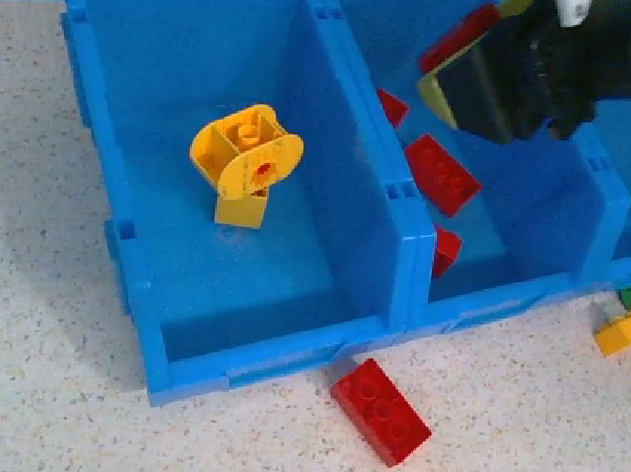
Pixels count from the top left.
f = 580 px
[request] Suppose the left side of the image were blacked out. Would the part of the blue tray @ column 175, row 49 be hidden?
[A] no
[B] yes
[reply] [B]
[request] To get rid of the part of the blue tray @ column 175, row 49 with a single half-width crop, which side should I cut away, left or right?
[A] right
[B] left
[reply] [B]
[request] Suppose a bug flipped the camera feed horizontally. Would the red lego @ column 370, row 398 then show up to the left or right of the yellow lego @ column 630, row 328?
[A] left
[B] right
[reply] [B]
